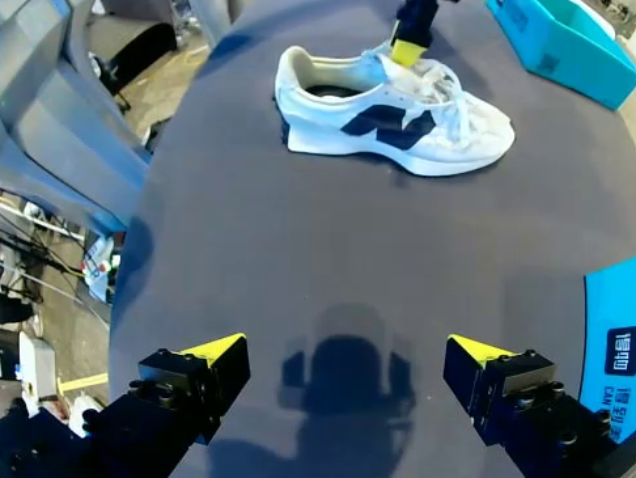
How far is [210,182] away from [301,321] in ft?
0.698

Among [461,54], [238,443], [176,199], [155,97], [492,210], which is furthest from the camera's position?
[155,97]

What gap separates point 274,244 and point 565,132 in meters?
0.502

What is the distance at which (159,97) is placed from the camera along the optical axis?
5.249ft

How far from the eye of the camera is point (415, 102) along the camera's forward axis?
234 mm

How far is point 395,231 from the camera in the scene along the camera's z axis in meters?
0.288

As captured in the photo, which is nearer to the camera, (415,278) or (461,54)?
(415,278)

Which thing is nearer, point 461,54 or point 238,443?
point 238,443

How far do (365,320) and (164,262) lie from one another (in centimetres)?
25.5

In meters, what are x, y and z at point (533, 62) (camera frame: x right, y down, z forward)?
(0.401, -0.348, 0.323)

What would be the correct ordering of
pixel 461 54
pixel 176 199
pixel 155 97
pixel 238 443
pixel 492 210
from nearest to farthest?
pixel 238 443 < pixel 492 210 < pixel 176 199 < pixel 461 54 < pixel 155 97

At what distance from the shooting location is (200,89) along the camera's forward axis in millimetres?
409

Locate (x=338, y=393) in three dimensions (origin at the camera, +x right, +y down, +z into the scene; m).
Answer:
(0.017, 0.155, 0.245)

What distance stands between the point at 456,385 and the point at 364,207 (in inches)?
9.07

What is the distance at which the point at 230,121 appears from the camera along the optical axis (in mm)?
370

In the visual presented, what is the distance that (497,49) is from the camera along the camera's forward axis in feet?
1.227

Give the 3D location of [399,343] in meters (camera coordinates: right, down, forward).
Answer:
(0.080, 0.105, 0.253)

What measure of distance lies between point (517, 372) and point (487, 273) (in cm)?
23.5

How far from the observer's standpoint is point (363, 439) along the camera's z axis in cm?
22.6

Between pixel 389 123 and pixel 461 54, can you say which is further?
pixel 461 54

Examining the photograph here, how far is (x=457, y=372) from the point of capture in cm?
9.3

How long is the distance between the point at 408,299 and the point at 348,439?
0.535ft

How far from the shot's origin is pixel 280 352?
26.5 cm
